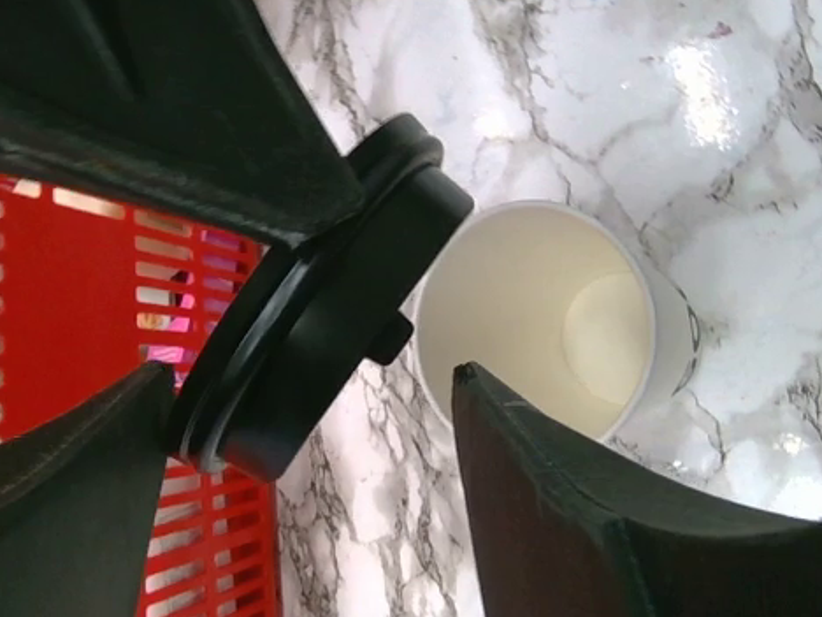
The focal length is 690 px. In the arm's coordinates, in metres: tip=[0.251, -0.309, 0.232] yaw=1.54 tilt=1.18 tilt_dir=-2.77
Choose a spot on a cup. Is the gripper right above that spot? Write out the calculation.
Cup: pixel (534, 294)
Going straight down, the gripper lands at: (657, 387)
Error right in the picture ≈ -0.036 m
Error up in the picture ≈ 0.041 m
Picture right, in the arm's axes = (cos(yaw), sin(yaw)) = (cos(1.54), sin(1.54)) = (0.031, 1.000)
Picture up, in the arm's axes = (-sin(yaw), cos(yaw)) = (-1.000, 0.031)
Move = error right · picture right + error up · picture up = -0.036 · (0.031, 1.000) + 0.041 · (-1.000, 0.031) = (-0.042, -0.035) m
New position = tip + move = (0.251, -0.309) + (-0.042, -0.035) = (0.209, -0.344) m
Length of the move = √((-0.042)² + (-0.035)²) = 0.055 m
Lined up (within 0.02 m)? 0.055 ≥ 0.02, so no
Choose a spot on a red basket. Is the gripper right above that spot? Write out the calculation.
Red basket: pixel (18, 294)
Going straight down, the gripper lands at: (657, 387)
Error right in the picture ≈ -0.225 m
Error up in the picture ≈ 0.045 m
Picture right, in the arm's axes = (cos(yaw), sin(yaw)) = (cos(1.54), sin(1.54)) = (0.031, 1.000)
Picture up, in the arm's axes = (-sin(yaw), cos(yaw)) = (-1.000, 0.031)
Move = error right · picture right + error up · picture up = -0.225 · (0.031, 1.000) + 0.045 · (-1.000, 0.031) = (-0.052, -0.224) m
New position = tip + move = (0.251, -0.309) + (-0.052, -0.224) = (0.199, -0.533) m
Length of the move = √((-0.052)² + (-0.224)²) = 0.230 m
Lined up (within 0.02 m)? 0.230 ≥ 0.02, so no
